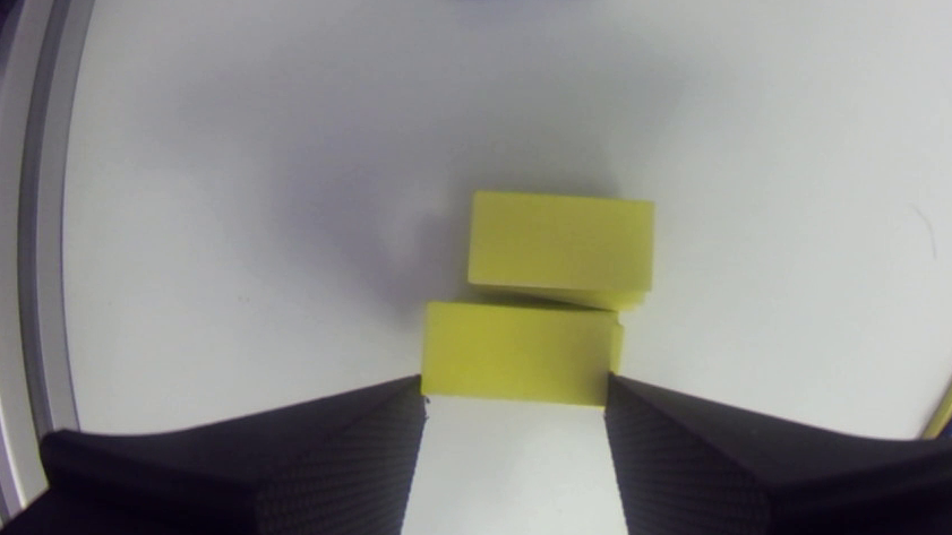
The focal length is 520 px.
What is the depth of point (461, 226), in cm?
14.0
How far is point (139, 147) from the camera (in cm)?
13.9
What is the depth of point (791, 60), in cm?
14.5
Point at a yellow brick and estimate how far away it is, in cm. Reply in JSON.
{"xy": [558, 247], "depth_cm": 11.6}
